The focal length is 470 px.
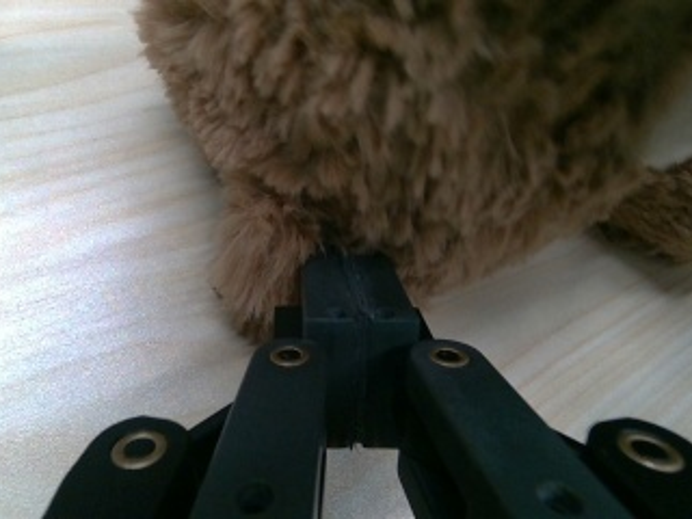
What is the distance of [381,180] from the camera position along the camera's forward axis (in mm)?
79

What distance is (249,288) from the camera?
0.292 ft

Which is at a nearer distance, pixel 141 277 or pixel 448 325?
pixel 141 277

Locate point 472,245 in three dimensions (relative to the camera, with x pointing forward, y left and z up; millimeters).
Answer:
(88, -23, 3)

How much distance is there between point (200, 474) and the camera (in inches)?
2.30

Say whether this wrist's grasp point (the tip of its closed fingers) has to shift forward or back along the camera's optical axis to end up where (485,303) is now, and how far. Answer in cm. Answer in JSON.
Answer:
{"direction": "forward", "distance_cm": 2.5}

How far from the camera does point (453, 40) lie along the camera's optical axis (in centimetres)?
7.5

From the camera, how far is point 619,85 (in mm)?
79

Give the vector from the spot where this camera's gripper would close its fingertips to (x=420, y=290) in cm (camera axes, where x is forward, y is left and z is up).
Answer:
(-1.6, -1.6, 0.0)

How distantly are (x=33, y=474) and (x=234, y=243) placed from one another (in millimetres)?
54

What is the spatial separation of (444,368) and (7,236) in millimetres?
96

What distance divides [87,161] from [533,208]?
0.105 m

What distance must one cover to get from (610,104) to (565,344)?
8.1 centimetres

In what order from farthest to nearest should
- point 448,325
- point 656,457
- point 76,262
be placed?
1. point 448,325
2. point 76,262
3. point 656,457

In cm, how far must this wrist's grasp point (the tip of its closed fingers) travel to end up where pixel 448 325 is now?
3.2

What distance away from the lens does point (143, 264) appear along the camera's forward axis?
105mm

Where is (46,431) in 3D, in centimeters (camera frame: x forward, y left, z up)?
(8.1, 5.5, -3.2)

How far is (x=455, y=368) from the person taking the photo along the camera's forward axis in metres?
0.067

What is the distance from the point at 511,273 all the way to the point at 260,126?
98 millimetres

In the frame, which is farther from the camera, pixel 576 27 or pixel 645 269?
pixel 645 269

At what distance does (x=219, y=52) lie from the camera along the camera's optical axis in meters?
0.078

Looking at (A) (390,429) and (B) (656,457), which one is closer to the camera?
(B) (656,457)

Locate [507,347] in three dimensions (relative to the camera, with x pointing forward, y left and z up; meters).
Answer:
(0.133, -0.044, -0.024)

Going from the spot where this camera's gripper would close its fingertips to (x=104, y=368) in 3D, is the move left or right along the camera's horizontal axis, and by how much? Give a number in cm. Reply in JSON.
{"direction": "left", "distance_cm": 4.8}

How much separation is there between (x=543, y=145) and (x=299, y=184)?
0.043 metres

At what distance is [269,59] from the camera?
2.86 inches

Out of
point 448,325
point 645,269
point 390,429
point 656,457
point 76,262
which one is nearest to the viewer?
point 656,457
